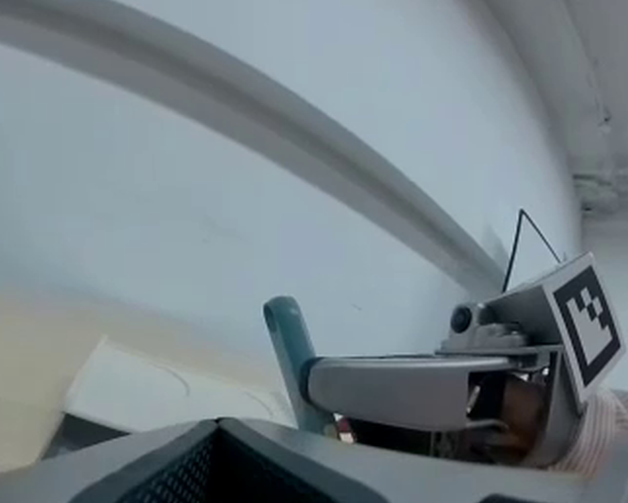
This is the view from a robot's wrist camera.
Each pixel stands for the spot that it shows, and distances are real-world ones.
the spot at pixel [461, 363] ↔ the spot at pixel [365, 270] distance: 1.074 m.
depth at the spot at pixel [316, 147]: 1.009 m.
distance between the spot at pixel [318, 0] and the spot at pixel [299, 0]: 0.083 m.
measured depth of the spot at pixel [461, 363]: 0.135 m.
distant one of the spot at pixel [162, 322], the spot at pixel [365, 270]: The spot at pixel [365, 270].
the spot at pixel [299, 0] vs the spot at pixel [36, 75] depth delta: 0.294 m.
